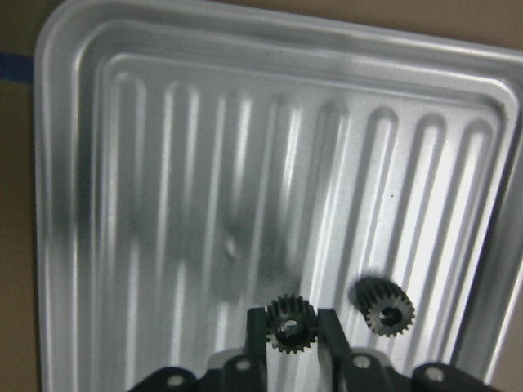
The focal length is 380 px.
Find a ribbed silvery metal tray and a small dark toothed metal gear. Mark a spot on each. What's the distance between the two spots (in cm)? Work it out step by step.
Ribbed silvery metal tray: at (237, 157), depth ≈ 15.6 cm
Small dark toothed metal gear: at (291, 316), depth ≈ 15.1 cm
Offset in the image plane ≈ 6.7 cm
Depth offset = 15.6 - 15.1 = 0.5 cm
Distance = √(offset in the image plane² + depth offset²) = √(6.7² + 0.5²) = 6.7 cm
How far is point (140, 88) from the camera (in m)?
0.15
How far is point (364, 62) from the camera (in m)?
0.15
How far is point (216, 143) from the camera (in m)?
0.15
